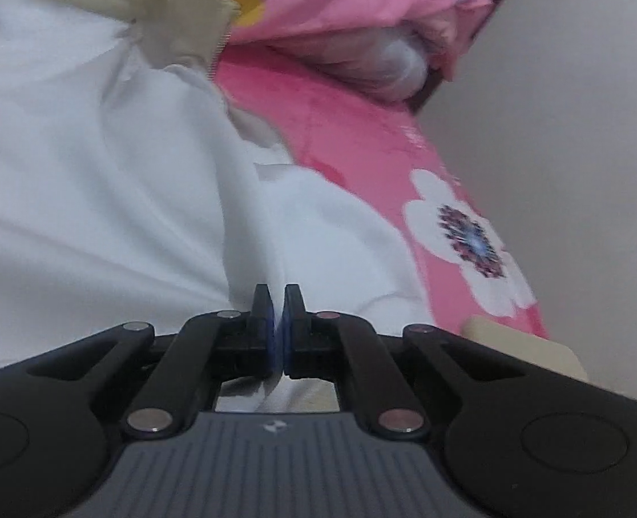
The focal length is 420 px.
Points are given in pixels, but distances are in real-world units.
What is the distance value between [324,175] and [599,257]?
1.092m

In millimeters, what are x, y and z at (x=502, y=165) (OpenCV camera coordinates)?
(678, -318, 1435)

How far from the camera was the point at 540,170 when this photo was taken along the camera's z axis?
1.294 meters

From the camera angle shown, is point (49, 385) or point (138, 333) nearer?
point (49, 385)

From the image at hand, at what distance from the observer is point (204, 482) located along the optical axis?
0.045 metres

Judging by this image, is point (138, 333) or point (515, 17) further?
point (515, 17)

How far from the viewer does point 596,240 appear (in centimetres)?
108.7

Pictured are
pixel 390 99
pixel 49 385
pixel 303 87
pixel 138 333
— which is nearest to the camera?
pixel 49 385

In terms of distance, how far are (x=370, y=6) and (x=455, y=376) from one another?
581mm

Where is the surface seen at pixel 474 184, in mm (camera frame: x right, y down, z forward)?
(598, -268, 1534)

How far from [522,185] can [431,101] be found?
0.720 m

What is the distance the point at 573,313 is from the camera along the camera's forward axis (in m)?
1.107

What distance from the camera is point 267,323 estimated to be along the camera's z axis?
108 millimetres

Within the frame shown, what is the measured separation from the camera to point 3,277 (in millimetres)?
108

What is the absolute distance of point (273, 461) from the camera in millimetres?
50

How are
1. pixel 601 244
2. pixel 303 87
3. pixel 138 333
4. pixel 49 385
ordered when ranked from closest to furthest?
pixel 49 385 → pixel 138 333 → pixel 303 87 → pixel 601 244

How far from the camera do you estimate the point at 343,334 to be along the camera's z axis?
9.5 centimetres

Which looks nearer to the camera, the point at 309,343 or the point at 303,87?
the point at 309,343

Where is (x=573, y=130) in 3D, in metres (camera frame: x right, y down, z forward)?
(0.864, -0.390, 1.197)

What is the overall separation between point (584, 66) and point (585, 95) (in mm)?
120

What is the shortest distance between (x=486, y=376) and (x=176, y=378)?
0.189 ft

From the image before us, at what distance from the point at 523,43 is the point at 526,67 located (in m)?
0.127

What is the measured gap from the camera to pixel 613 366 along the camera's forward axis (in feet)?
3.158
